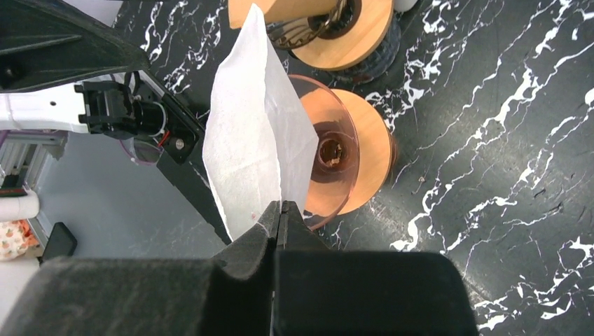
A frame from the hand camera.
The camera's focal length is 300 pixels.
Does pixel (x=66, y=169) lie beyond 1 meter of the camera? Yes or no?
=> no
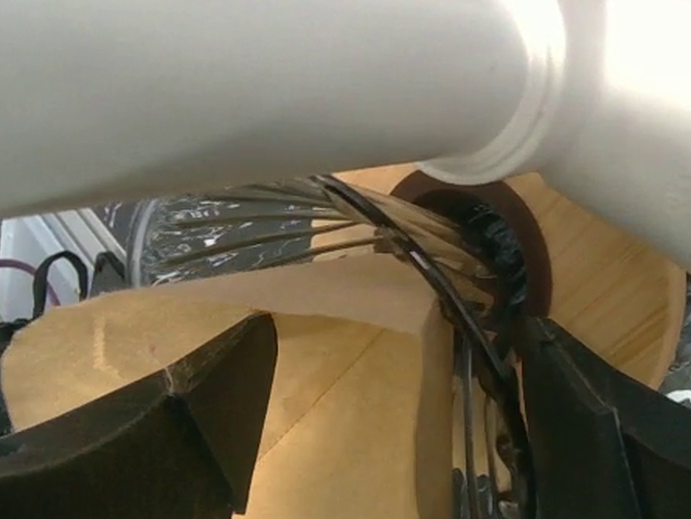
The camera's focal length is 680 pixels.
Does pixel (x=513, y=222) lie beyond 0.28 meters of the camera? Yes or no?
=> no
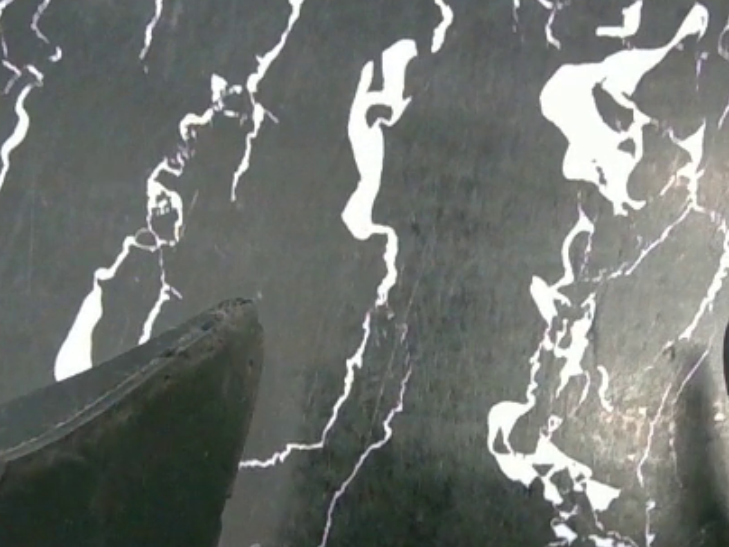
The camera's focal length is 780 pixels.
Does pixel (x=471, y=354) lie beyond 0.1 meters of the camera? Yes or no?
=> yes
